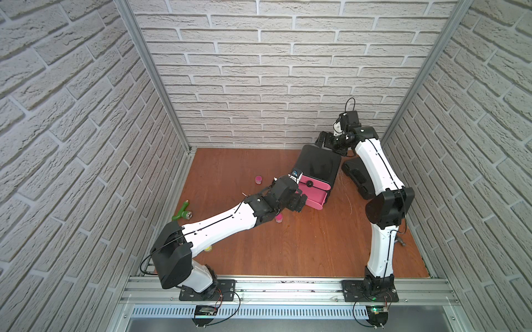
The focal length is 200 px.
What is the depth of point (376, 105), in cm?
104.4
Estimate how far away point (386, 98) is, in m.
1.010
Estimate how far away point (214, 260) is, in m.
0.831
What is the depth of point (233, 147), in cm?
126.3
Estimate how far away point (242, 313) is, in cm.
71.6
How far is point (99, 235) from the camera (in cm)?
63.3
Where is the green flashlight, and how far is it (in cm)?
(183, 213), 92.4 cm
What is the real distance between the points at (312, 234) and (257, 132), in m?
0.633
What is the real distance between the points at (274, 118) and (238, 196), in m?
0.462
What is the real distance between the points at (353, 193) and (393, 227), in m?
0.454
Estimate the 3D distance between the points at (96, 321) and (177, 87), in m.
0.945
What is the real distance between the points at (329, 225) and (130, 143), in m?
0.892
